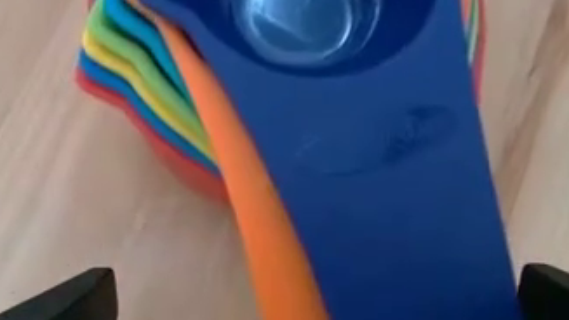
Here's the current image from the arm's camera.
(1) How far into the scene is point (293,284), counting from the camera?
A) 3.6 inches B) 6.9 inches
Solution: A)
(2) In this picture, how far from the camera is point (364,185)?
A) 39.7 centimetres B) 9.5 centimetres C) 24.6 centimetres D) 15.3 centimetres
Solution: B)
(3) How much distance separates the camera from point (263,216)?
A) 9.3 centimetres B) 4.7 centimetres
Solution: A)
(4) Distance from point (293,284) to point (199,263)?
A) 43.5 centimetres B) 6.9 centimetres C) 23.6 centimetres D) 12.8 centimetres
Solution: B)
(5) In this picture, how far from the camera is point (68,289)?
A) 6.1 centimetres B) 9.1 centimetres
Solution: B)
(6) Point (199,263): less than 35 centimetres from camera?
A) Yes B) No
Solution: A)
